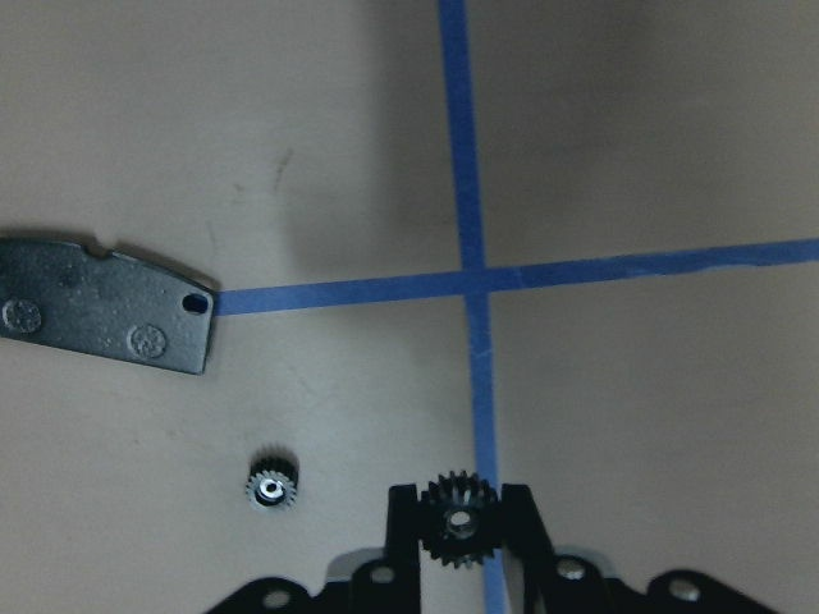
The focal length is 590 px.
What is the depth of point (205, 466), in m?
0.231
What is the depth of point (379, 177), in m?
0.205
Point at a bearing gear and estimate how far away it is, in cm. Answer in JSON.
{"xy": [458, 504], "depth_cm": 15.1}
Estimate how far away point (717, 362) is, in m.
0.230
